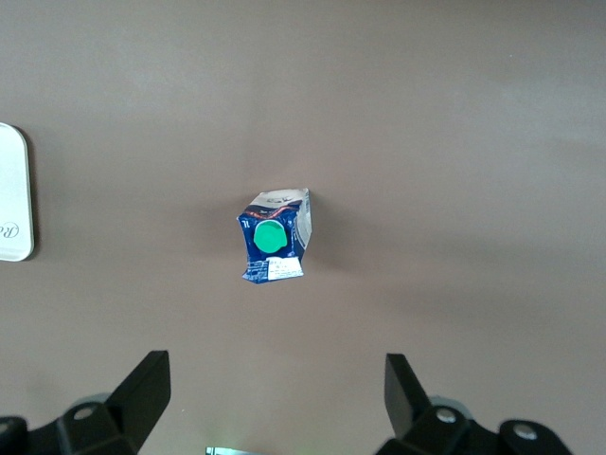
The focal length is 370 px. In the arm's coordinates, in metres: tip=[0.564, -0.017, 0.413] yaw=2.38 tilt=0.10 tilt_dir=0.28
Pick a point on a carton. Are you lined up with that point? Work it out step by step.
Carton: pixel (276, 238)
Where the gripper would land: (307, 221)
Error right in the image ~ -0.028 m
Error up in the image ~ 0.006 m, after correcting for the viewing angle (in raw pixels, the point is below the landing spot)
Image right, in the arm's axes = (cos(yaw), sin(yaw)) = (cos(2.38), sin(2.38)) = (-0.724, 0.690)
Image up, in the arm's axes = (-sin(yaw), cos(yaw)) = (-0.690, -0.724)
Move = error right * image right + error up * image up = -0.028 * (-0.724, 0.690) + 0.006 * (-0.690, -0.724) = (0.016, -0.024) m
Target = tip + move = (0.564, -0.017) + (0.016, -0.024) = (0.580, -0.041) m
Length of the move = sqrt(0.016**2 + (-0.024)**2) = 0.029 m
Lined up (within 0.02 m)? 0.029 >= 0.02, so no
